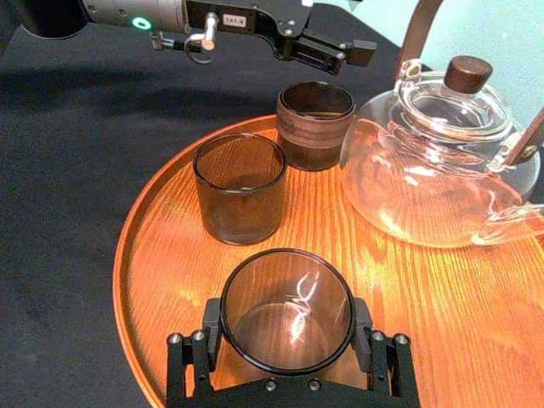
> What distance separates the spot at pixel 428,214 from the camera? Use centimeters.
23.5
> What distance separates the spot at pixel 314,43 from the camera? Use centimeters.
25.6
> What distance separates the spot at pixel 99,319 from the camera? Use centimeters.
21.4
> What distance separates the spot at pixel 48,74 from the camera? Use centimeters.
44.3
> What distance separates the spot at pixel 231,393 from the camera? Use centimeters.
12.5
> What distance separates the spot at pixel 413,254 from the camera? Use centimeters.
25.7
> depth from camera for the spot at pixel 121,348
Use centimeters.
20.2
